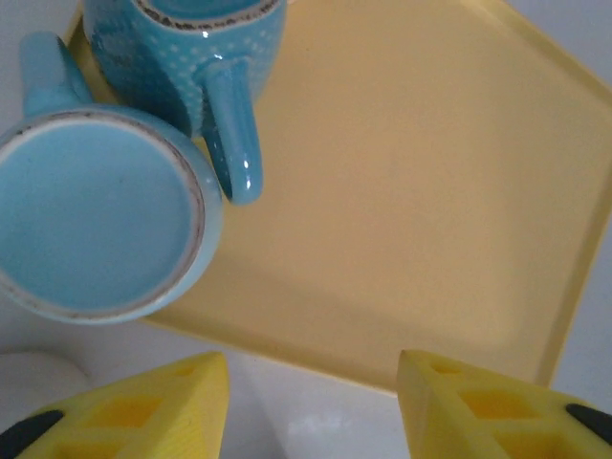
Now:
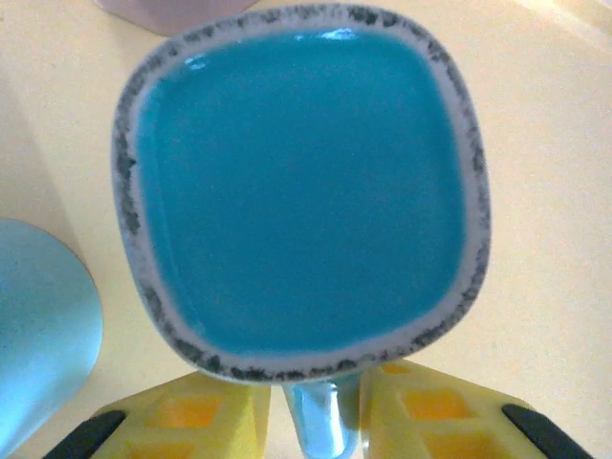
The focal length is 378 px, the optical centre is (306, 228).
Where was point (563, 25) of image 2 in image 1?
[486, 20]
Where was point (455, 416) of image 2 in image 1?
on the gripper
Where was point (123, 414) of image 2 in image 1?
on the gripper
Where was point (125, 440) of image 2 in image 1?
on the gripper
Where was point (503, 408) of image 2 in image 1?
on the gripper
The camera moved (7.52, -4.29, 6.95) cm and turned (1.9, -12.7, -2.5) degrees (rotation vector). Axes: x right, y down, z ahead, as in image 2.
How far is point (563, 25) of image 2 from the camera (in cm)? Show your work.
In image 1: (486, 20)
Lens distortion: small
With the camera's turn undone = (486, 20) rotated by (-1.9, 12.7, 2.5) degrees = (609, 18)
Shift in x = 609 − 563 = 46 px
Pixels from centre = 609 − 306 = 303 px
Depth = (focal length × move right − pixels from centre × move ahead) / shift = (378 × 7.52 − 303 × 6.95) / 46 = (2842.56 − 2105.85) / 46 = 736.71 / 46 = 16.0 cm
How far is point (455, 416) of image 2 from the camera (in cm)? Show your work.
In image 1: it moves with the camera, so can't triangulate
Depth by eye ≈ 6.8 cm
